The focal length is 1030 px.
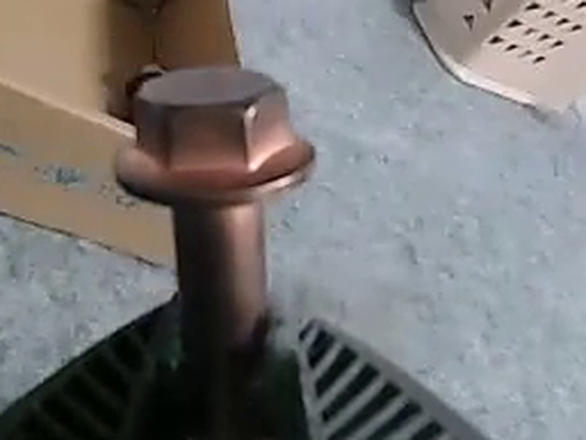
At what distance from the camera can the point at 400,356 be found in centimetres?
42.0

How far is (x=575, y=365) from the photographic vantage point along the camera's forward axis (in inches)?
20.24

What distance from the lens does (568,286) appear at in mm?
569

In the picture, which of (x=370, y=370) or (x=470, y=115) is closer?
(x=370, y=370)

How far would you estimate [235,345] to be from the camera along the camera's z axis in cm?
11.3

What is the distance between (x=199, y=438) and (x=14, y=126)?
0.646 ft

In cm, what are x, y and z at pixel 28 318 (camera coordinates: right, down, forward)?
(-7.8, 2.9, 30.4)

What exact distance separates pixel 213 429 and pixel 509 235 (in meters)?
0.460

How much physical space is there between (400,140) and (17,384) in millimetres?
301

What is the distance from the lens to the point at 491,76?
65.3cm

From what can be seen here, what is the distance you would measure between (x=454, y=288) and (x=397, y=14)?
0.756 feet

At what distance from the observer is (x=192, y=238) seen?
0.105m

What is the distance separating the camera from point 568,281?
1.880ft

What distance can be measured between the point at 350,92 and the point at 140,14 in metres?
0.137

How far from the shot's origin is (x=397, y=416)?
10.4 cm

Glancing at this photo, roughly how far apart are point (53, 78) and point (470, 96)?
13.21 inches

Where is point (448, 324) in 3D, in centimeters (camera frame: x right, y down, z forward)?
(6.8, 4.6, 45.9)

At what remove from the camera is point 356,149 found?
50.3 cm

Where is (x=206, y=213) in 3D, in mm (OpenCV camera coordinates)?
(-9, -1, 103)

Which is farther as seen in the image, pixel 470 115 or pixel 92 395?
pixel 470 115
